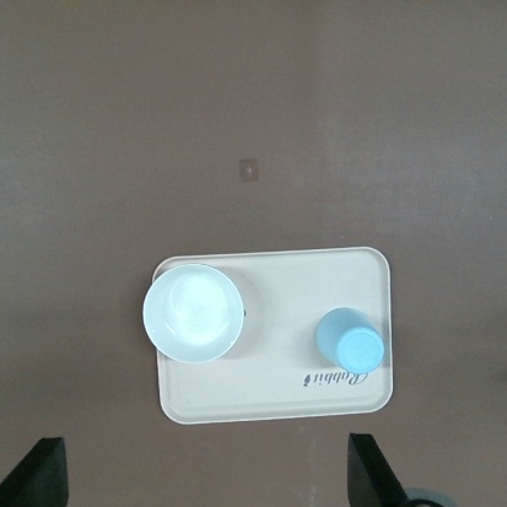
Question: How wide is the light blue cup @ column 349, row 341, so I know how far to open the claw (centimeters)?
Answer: The span of the light blue cup @ column 349, row 341 from edge to edge is 6.3 centimeters.

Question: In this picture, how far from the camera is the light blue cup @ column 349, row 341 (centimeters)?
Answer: The distance between the lens and the light blue cup @ column 349, row 341 is 54.0 centimeters.

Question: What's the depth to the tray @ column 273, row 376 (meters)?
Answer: The tray @ column 273, row 376 appears at a camera distance of 0.627 meters.

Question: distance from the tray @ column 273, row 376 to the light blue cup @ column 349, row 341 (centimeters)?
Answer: Measured point to point, the tray @ column 273, row 376 and the light blue cup @ column 349, row 341 are 13.2 centimeters apart.

